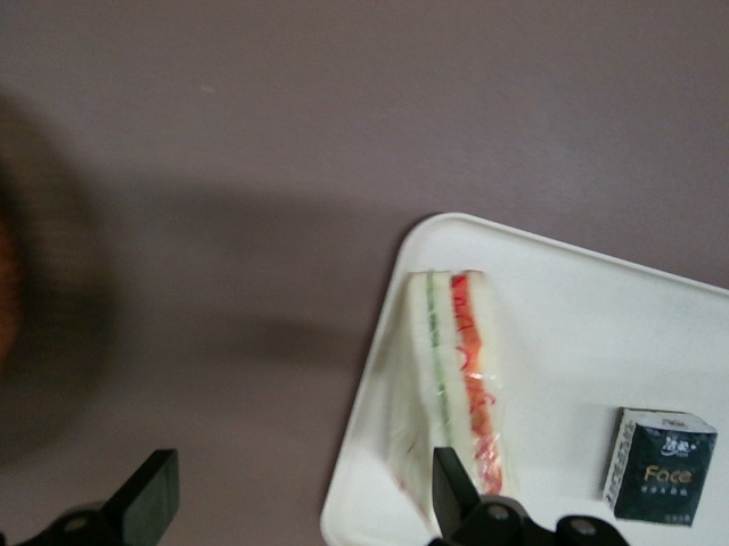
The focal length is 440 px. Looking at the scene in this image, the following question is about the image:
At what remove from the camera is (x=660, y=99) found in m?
0.272

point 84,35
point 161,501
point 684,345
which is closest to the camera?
point 161,501

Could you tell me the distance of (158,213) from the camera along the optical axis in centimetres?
29.1

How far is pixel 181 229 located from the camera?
0.960ft

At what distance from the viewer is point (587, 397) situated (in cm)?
30.9

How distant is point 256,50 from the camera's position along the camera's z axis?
271 millimetres

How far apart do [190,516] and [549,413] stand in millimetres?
279

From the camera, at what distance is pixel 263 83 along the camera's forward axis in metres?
0.274

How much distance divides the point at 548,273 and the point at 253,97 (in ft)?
0.729

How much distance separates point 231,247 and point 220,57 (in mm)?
118

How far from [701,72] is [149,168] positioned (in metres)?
0.349

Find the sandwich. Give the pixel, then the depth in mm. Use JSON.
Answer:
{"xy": [452, 381], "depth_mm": 263}

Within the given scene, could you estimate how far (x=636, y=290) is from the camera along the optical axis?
29.5 centimetres

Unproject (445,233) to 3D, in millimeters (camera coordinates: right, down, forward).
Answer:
(51, -29, 289)

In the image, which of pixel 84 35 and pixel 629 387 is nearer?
pixel 84 35

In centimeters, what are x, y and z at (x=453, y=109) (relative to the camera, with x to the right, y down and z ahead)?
(5.4, -10.6, 27.5)

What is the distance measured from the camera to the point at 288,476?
0.328 metres

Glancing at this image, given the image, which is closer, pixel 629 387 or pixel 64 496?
pixel 629 387
